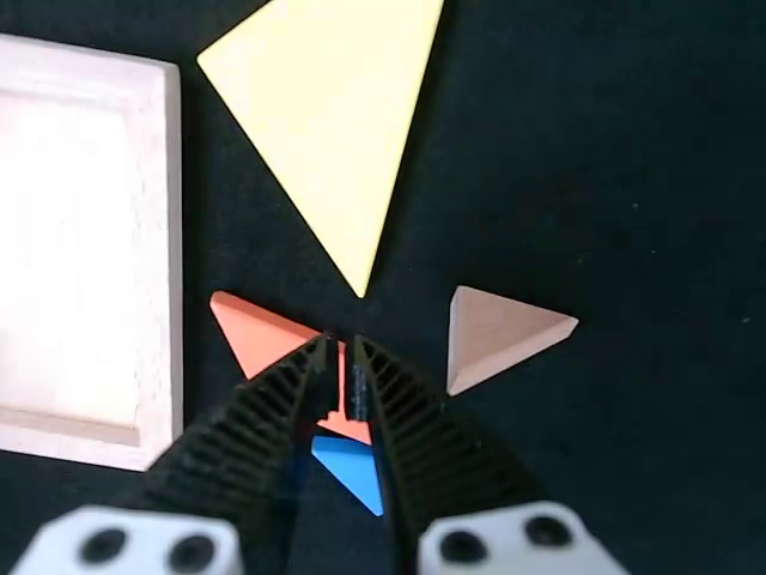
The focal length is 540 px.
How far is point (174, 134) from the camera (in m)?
0.129
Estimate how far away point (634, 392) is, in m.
0.161
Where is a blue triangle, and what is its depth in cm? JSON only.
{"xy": [347, 458], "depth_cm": 16.8}
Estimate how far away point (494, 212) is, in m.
0.137
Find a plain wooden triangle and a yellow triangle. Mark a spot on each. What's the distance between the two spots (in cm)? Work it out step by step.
Plain wooden triangle: pixel (496, 332), depth ≈ 14.1 cm
Yellow triangle: pixel (317, 78), depth ≈ 12.4 cm
Offset across the image ≈ 7.4 cm
Depth offset = 14.1 - 12.4 = 1.7 cm
Straight-line distance = √(offset across the image² + depth offset²) = √(7.4² + 1.7²) = 7.6 cm
